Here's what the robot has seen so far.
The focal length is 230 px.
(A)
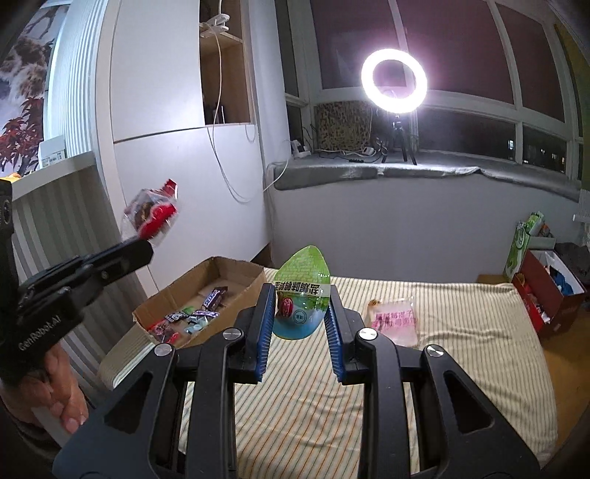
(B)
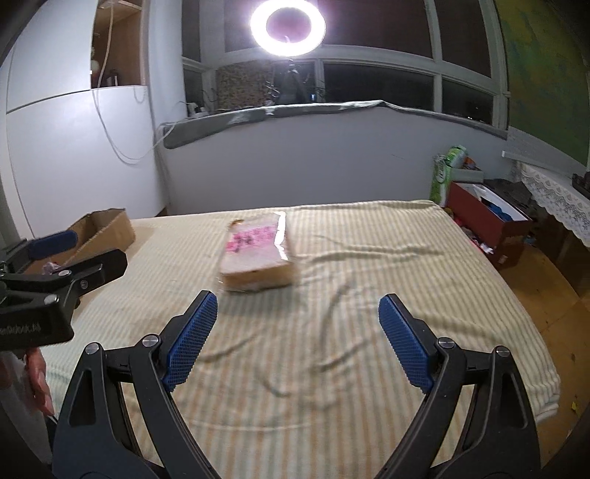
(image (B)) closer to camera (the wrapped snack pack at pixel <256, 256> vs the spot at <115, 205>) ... The wrapped snack pack at pixel <256, 256>
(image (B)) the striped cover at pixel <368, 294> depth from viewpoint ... 218 mm
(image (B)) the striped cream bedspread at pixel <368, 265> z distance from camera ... 257 mm
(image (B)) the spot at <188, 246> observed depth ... 319 mm
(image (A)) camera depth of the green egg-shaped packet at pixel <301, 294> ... 102 mm
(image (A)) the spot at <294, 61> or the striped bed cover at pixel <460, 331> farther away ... The spot at <294, 61>
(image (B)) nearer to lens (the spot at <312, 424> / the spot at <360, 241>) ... The spot at <312, 424>
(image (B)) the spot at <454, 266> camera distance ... 230 mm
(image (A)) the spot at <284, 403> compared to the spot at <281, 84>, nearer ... The spot at <284, 403>
